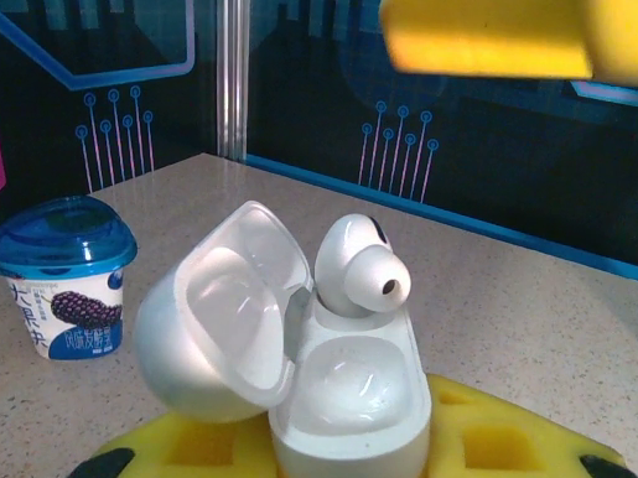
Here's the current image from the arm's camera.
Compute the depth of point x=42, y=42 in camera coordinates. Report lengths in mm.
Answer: 563 mm.
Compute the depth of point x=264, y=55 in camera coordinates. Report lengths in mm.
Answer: 799 mm.
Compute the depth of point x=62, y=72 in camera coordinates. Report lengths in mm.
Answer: 594 mm.
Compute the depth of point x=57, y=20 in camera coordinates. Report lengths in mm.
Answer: 568 mm.
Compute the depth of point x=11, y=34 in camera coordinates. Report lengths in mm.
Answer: 533 mm.
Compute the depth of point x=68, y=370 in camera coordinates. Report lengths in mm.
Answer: 390 mm.
